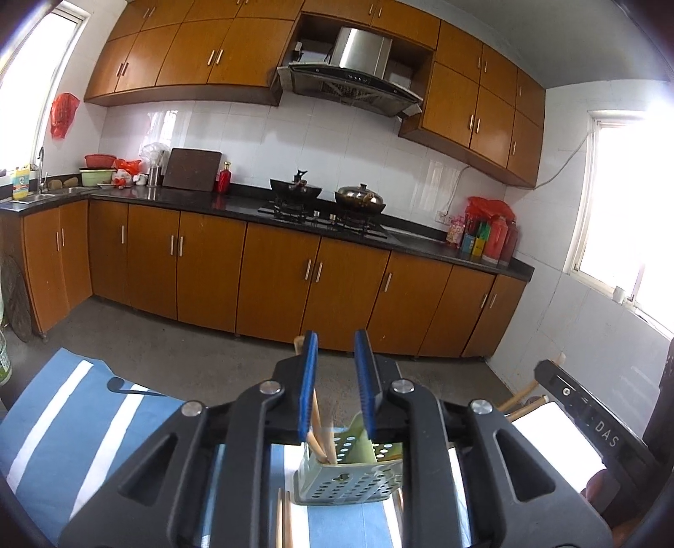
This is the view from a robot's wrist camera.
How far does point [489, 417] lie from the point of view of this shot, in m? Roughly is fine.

0.06 metres

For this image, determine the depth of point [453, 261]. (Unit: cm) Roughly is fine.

142 centimetres

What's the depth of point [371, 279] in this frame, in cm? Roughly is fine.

140 centimetres

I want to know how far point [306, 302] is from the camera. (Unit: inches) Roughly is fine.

55 inches

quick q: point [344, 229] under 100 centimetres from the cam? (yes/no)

no

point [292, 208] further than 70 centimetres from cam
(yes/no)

yes

